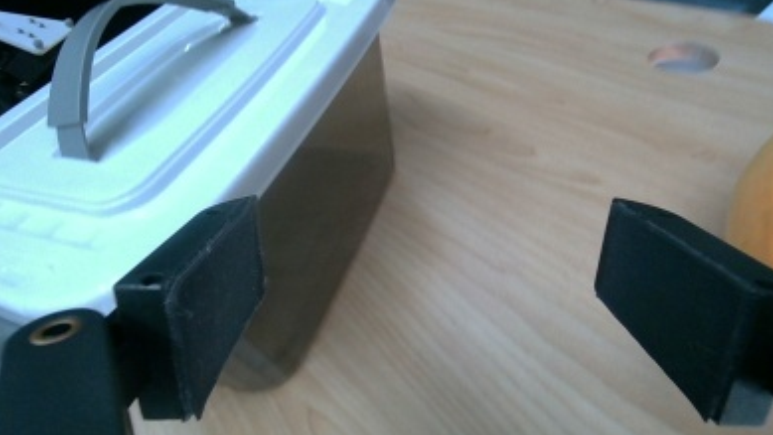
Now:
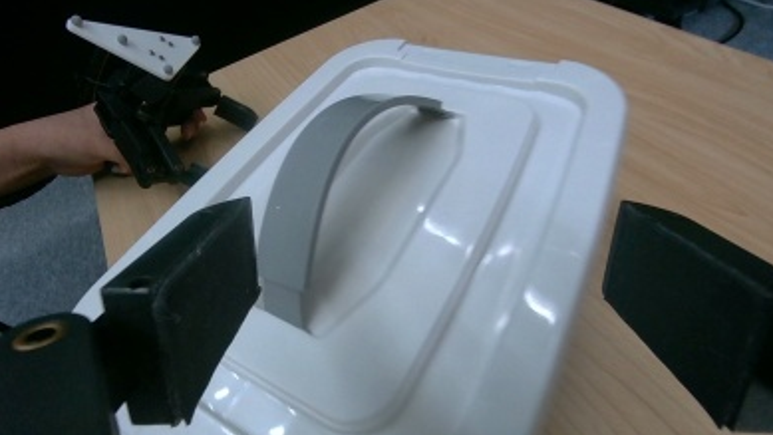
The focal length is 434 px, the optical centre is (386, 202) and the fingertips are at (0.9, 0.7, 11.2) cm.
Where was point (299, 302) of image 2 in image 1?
[80, 135]
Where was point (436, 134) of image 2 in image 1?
[236, 30]
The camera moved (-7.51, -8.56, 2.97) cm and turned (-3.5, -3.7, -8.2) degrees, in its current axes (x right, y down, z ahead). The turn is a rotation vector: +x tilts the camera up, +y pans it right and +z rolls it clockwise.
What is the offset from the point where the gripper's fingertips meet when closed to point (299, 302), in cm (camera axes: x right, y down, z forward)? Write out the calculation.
Match in image 1: (80, 135)
Lens distortion: small
Corrected for the turn = (80, 135) rotated by (3.5, 3.7, 8.2) degrees = (130, 71)
Parallax in y = 71 − 302 = -231 px
Pixels from centre = 71 − 202 = -131 px
Depth = (focal length × move down − pixels from centre × move ahead) / parallax = (434 × (-8.56) − (-131) × 2.97) / (-231) = (-3715.04 − (-389.07)) / (-231) = -3325.97 / (-231) = 14.4 cm
Right of the camera = (x − centre x) × depth / focal length = (299 − 386) × 14.4 / 434 = -2.9 cm
Down from the camera = (y − centre y) × depth / focal length = (302 − 202) × 14.4 / 434 = 3.3 cm
From the fingertips = (right, down, depth) − fingertips = (-2.9, 3.3, 14.4) − (0.9, 0.7, 11.2) = (-3.8, 2.6, 3.2) cm
Between the fingers? no
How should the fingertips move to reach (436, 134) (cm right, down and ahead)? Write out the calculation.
Match in image 1: (236, 30)
Lens distortion: small
Corrected for the turn = (236, 30) rotated by (3.5, 3.7, 8.2) degrees = (291, -16)
Parallax in y = -16 − 134 = -150 px
Pixels from centre = -16 − 202 = -218 px
Depth = (focal length × move down − pixels from centre × move ahead) / parallax = (434 × (-8.56) − (-218) × 2.97) / (-150) = (-3715.04 − (-647.46)) / (-150) = -3067.58 / (-150) = 20.5 cm
Right of the camera = (x − centre x) × depth / focal length = (436 − 386) × 20.5 / 434 = 2.4 cm
Down from the camera = (y − centre y) × depth / focal length = (134 − 202) × 20.5 / 434 = -3.2 cm
From the fingertips = (right, down, depth) − fingertips = (2.4, -3.2, 20.5) − (0.9, 0.7, 11.2) = (1.5, -3.9, 9.3) cm
Between the fingers? no
